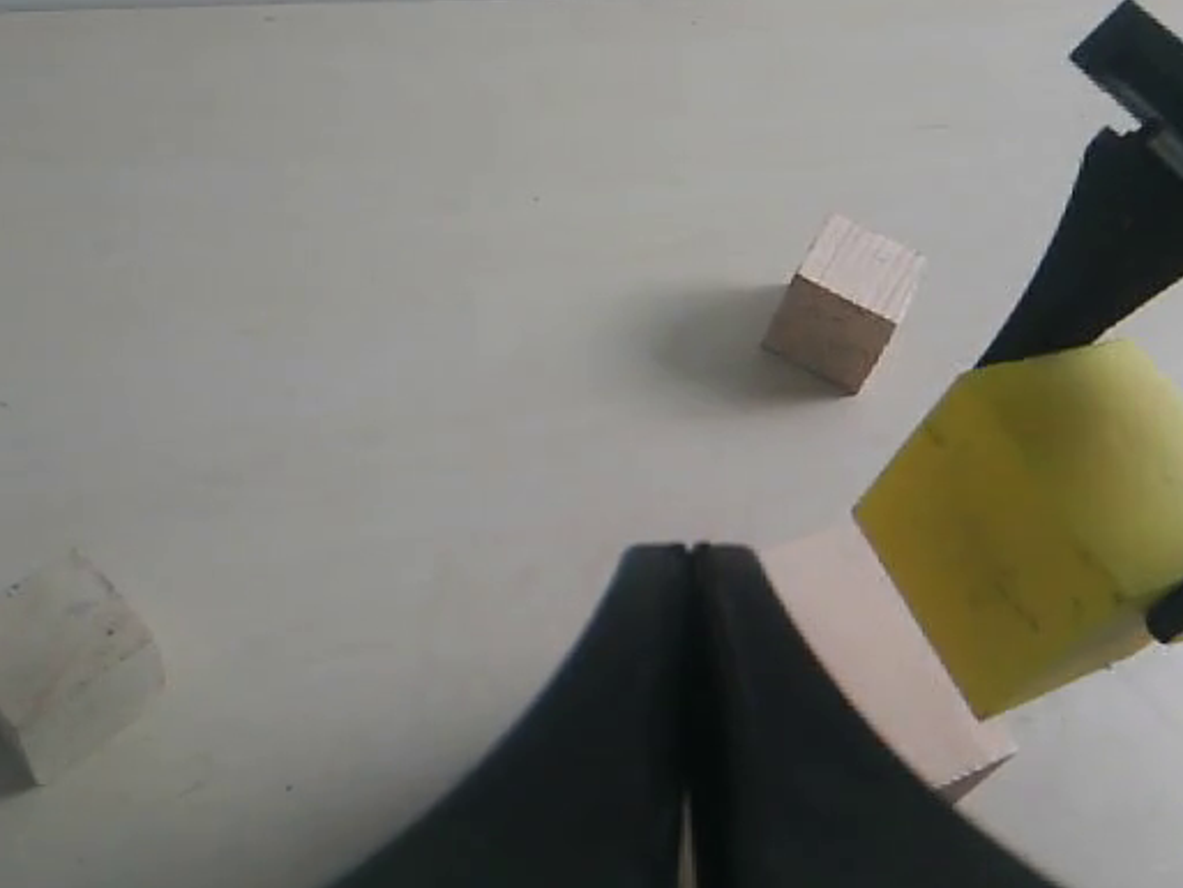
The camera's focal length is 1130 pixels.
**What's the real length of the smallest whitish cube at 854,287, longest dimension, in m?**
0.069

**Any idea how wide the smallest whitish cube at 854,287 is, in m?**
0.046

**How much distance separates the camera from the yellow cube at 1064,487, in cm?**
24.3

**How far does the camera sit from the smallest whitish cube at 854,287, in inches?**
18.9

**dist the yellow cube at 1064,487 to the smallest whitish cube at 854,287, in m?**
0.242

